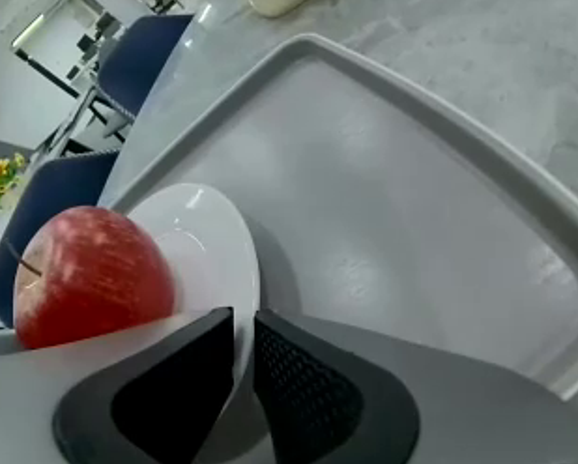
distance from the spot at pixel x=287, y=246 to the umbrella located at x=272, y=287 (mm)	umbrella not found
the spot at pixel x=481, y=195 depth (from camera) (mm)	111
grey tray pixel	x=390, y=174
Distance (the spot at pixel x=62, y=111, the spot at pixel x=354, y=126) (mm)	5786
